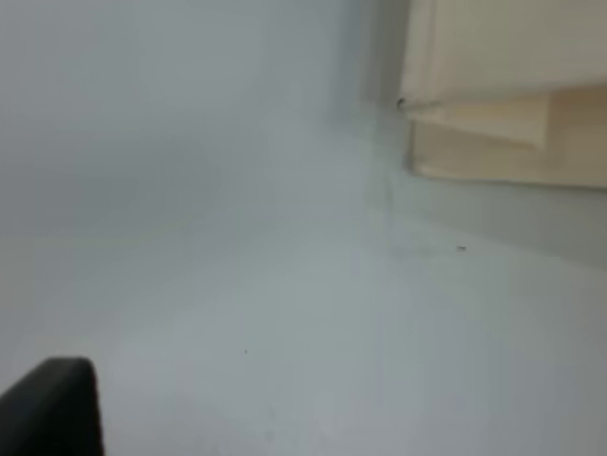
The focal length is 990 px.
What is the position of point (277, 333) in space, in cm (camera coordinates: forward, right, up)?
(38.4, -1.0, -4.0)

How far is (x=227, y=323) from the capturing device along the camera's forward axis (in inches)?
15.19

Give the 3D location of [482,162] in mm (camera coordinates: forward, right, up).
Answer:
(413, 75, 27)

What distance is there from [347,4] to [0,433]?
38.1cm

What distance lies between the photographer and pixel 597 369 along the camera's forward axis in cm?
37.7

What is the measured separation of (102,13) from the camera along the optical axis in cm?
45.6

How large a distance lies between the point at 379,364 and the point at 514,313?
58mm

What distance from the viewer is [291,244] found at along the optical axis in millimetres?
402

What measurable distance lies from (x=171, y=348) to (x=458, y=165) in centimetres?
13.8

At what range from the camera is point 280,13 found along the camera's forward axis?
457 mm

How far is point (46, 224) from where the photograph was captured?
1.331ft

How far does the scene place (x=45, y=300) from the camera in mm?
390

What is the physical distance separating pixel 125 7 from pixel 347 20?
0.333 ft

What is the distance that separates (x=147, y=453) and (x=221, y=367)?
40 millimetres

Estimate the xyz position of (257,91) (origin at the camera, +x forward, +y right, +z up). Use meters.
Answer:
(0.437, -0.020, 0.060)

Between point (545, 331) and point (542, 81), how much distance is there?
0.097 m

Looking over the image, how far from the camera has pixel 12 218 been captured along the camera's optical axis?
1.335ft

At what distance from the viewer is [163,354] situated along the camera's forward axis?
380 millimetres
